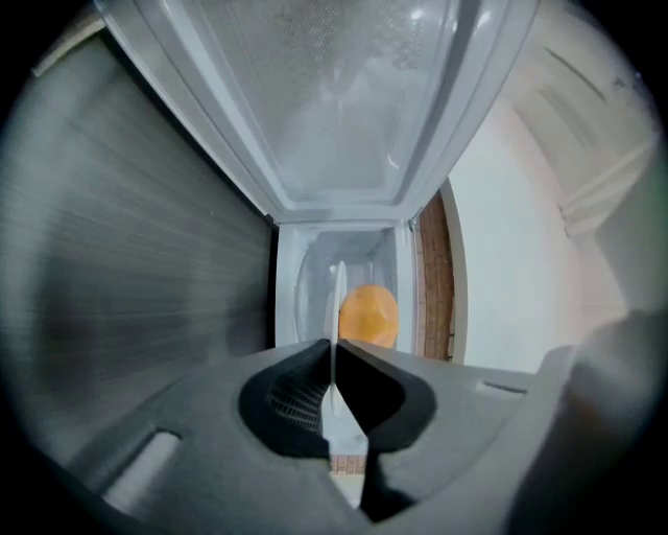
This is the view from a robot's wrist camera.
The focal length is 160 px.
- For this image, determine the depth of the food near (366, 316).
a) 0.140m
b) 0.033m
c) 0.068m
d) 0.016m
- a) 0.140m
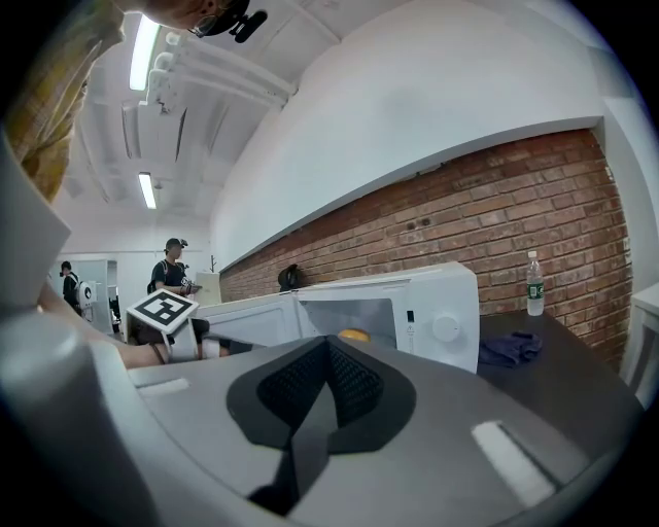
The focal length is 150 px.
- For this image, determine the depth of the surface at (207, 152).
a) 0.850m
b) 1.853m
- b) 1.853m
